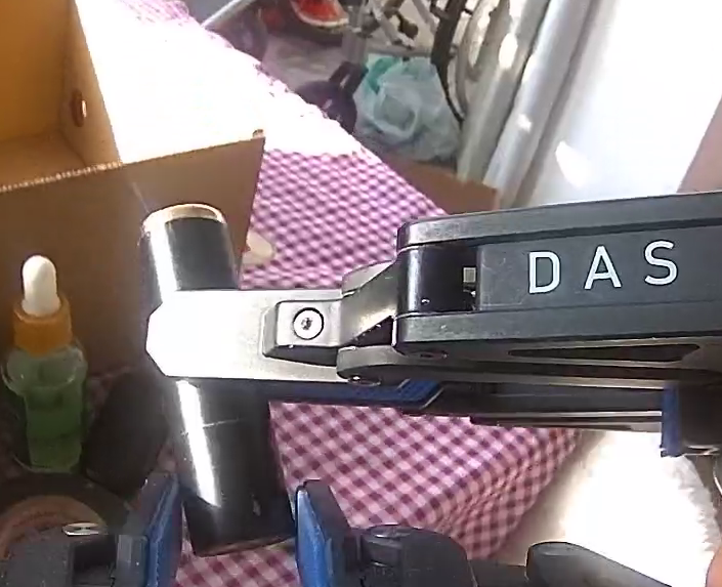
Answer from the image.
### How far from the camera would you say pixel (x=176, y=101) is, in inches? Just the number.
12.8

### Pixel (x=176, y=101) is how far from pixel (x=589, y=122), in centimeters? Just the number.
100.1

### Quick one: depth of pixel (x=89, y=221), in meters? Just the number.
0.253

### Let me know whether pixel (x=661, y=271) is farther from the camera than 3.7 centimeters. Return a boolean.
true

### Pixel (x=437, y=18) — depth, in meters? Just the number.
1.329

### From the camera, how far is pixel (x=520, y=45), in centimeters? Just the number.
122.7

